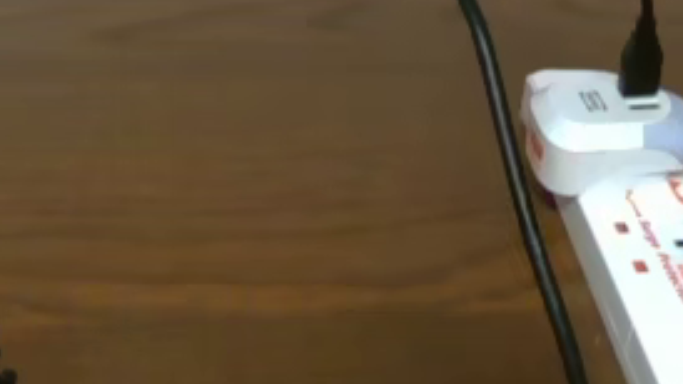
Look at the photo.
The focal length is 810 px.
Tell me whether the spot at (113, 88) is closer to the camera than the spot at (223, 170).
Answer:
no
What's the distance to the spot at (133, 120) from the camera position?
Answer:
44 cm
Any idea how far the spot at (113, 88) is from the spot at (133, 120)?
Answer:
4 cm
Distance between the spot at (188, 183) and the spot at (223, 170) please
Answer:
2 cm
